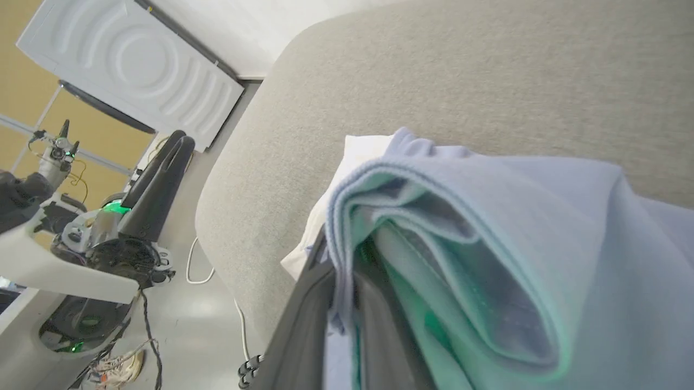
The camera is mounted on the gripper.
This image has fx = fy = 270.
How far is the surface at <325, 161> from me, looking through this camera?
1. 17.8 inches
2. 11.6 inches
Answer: 2.
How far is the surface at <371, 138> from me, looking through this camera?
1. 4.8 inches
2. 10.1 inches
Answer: 2.
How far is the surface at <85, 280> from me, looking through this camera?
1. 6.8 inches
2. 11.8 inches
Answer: 1.
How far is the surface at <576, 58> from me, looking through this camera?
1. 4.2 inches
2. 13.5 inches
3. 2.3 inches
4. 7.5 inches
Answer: 4.
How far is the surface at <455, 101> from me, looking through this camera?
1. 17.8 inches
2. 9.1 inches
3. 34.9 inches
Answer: 2.
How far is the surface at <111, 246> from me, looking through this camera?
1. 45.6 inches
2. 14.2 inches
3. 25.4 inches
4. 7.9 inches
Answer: 4.
